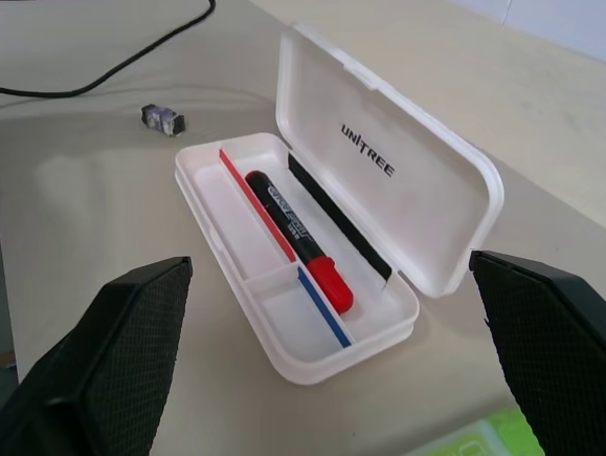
Find which of the red marker at [295, 239] and the spot at pixel [457, 413] lies farther from the camera.
the red marker at [295, 239]
How far does the camera sit from the spot at pixel [436, 378]? Don't use digits.
twenty-one centimetres
Work out how far the pencil case at [389, 170] is from the camera's viewpoint. Don't use digits.
twenty-three centimetres
How far is it from the red marker at [295, 239] over to the pencil case at [389, 170]? Don't use digits.
seven centimetres
Does the spot at pixel [316, 67] appear closer to the camera than the spot at pixel [352, 392] in this picture?
no
